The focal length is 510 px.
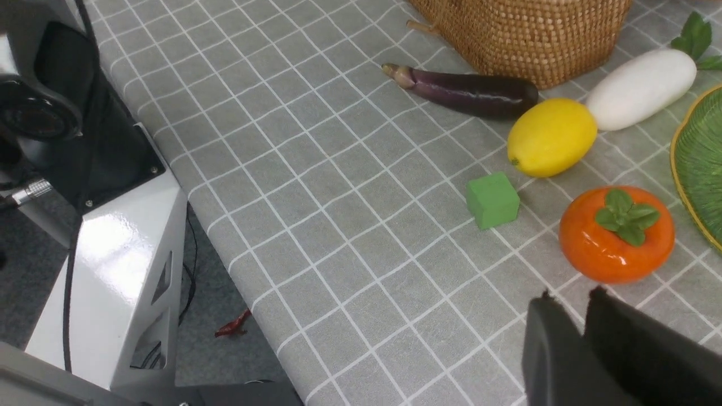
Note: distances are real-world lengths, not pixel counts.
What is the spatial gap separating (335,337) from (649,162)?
0.34m

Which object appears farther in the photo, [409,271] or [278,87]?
[278,87]

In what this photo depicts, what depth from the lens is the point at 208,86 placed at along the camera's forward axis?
1.996 feet

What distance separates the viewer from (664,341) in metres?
0.09

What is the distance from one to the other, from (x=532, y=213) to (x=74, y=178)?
435mm

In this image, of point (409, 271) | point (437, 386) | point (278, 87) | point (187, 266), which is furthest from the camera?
point (187, 266)

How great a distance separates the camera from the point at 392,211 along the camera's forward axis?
19.42 inches

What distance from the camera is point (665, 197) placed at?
477 millimetres

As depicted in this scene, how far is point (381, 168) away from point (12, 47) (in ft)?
1.05

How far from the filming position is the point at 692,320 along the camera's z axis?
1.364 feet

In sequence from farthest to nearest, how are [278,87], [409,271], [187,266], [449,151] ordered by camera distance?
[187,266] > [278,87] > [449,151] > [409,271]

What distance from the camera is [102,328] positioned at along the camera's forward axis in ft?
1.67

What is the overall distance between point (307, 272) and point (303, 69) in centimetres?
27.1

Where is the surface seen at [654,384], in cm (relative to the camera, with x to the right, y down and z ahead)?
(4.4, 2.7, 8.1)

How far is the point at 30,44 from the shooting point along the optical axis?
15.54 inches

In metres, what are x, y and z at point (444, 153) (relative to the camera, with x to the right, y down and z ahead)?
(0.075, -0.061, 0.526)

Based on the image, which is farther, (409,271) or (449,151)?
(449,151)

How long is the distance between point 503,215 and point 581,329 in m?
0.12

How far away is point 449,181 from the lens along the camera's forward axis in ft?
1.66

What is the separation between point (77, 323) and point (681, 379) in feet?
1.81

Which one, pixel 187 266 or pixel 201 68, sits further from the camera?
pixel 187 266

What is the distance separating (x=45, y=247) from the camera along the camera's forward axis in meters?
1.53

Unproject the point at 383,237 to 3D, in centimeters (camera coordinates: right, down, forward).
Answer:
(1.1, 2.4, 47.8)
